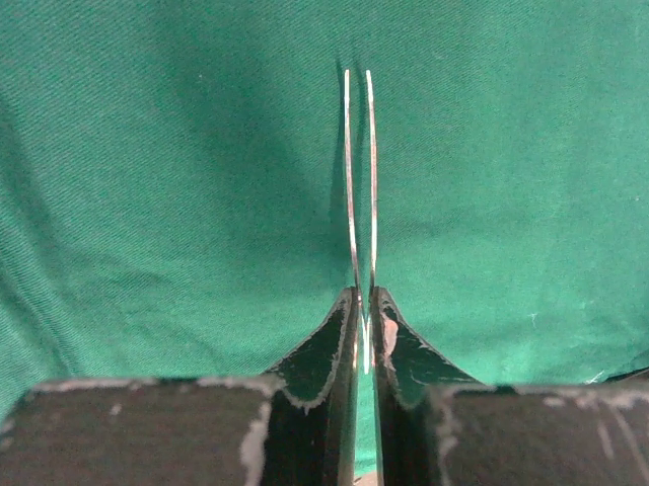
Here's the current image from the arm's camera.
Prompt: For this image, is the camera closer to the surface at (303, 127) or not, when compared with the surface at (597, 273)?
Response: Yes.

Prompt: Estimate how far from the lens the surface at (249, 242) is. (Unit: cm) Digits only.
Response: 14.0

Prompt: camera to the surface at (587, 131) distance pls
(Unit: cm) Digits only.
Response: 15.4

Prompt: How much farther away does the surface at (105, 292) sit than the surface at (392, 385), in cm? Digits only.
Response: 6.3

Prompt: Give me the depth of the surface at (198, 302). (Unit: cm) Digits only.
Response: 14.6

